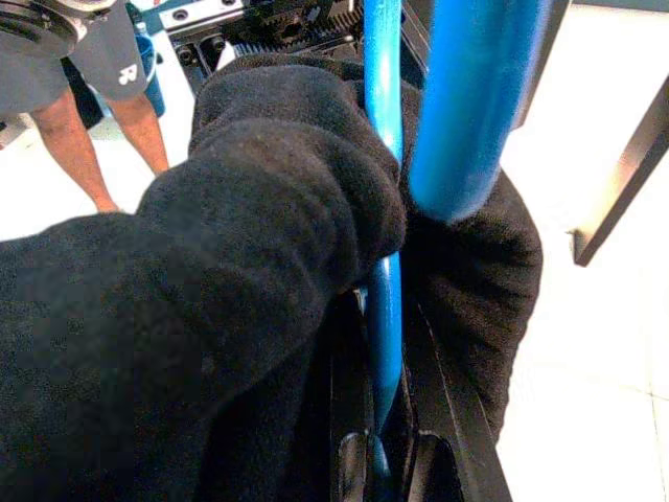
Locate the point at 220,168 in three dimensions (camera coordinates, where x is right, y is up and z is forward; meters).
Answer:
(-0.017, 0.011, 0.060)

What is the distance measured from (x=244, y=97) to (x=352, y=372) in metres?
0.06

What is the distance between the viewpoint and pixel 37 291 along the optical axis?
5.6 centimetres

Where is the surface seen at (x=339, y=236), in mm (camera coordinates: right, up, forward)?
(0, 1, 65)

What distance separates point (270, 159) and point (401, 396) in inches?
1.81

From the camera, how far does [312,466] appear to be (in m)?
0.07

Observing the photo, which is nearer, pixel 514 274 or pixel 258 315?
pixel 258 315

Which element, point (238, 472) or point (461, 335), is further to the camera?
point (461, 335)

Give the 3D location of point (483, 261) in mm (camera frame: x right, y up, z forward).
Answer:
(30, -4, 89)

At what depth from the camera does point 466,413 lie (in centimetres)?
7.0

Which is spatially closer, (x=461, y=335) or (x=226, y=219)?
(x=226, y=219)

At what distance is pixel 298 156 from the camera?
6.2cm

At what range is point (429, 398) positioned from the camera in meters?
0.07

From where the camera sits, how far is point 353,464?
66 mm

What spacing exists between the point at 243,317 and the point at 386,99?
47 millimetres

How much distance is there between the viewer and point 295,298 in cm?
6.1

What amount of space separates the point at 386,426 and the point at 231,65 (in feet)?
0.31

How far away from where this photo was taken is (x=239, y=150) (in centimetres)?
6.2

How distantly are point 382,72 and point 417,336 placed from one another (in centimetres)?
5.0

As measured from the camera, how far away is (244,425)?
0.07 metres
